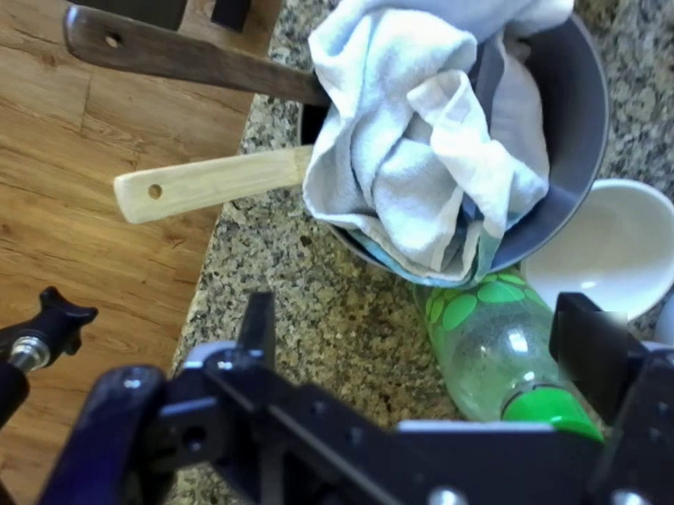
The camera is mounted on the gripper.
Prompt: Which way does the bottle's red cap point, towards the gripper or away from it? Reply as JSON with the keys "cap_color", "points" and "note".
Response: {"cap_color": "green", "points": "towards the gripper", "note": "The cap is green, not red."}

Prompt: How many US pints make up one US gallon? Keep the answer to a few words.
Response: Eight pints

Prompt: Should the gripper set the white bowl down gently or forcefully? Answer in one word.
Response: Gently

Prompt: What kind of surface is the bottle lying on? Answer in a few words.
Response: A speckled, stone-like countertop

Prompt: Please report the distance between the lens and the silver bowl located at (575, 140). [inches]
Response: roughly 13.9 inches

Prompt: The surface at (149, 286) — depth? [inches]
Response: roughly 58.1 inches

